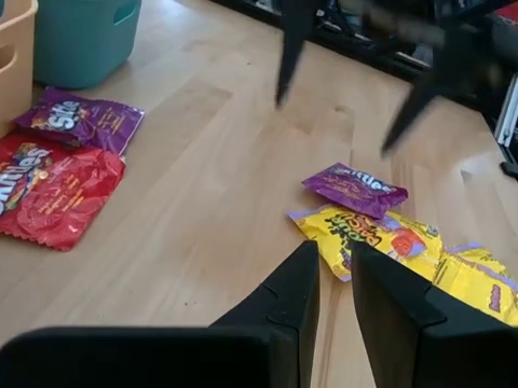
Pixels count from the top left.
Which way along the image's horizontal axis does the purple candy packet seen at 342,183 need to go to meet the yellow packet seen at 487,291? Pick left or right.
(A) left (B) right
B
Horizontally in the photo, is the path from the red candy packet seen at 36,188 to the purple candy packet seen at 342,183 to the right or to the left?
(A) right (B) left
A
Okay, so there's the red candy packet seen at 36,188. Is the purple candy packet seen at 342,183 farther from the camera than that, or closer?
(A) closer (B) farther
B
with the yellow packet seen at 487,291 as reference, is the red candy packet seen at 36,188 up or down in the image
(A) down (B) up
B
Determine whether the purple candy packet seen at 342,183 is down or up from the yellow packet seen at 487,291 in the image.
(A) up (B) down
A
